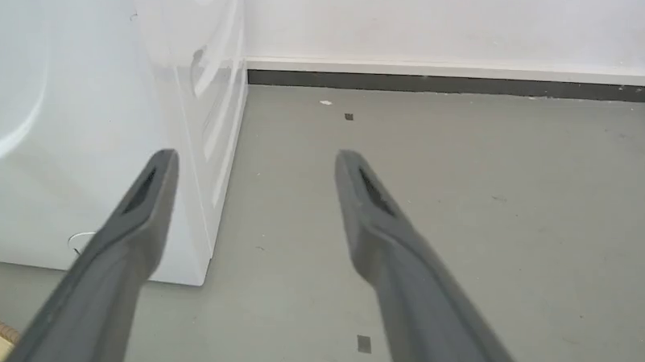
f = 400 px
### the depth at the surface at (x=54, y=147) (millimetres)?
333 mm.

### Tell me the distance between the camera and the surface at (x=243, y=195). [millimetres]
683 mm.

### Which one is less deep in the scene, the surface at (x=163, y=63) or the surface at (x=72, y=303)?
The surface at (x=72, y=303).

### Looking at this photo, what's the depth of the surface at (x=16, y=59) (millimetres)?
283 mm.

